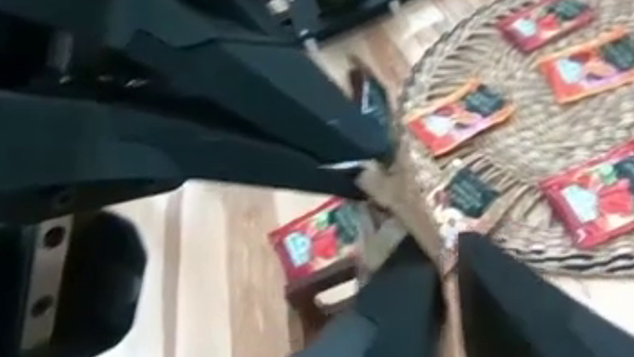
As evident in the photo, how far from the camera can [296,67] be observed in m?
0.11

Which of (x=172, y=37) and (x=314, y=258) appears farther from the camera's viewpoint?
(x=314, y=258)

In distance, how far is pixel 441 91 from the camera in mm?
514

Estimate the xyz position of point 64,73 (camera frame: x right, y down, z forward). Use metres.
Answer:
(-0.050, -0.021, 0.124)

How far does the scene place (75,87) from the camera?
0.396 ft

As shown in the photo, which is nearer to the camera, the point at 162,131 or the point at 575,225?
the point at 162,131

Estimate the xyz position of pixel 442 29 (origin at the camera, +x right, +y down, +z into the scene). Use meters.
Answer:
(0.132, -0.155, 0.598)

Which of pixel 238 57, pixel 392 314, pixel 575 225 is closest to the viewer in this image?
pixel 392 314

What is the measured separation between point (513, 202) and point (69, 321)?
0.30 m

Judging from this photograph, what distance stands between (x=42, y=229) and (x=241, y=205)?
377 millimetres

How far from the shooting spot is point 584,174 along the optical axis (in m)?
0.38

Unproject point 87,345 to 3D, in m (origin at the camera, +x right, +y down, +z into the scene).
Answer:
(-0.063, 0.046, 0.174)

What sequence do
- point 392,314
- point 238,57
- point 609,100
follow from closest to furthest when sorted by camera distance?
point 392,314 < point 238,57 < point 609,100

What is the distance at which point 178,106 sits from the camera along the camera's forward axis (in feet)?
0.38

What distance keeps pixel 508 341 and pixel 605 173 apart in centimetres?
34.1

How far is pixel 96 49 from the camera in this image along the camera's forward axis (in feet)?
0.38

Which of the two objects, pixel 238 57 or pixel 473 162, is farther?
pixel 473 162

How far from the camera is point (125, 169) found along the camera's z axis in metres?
0.12

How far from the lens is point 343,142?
0.11 meters

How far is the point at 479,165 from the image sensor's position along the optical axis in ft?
1.42

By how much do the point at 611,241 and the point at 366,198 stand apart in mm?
288

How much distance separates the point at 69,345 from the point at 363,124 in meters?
0.11

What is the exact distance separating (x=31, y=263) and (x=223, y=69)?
0.254ft
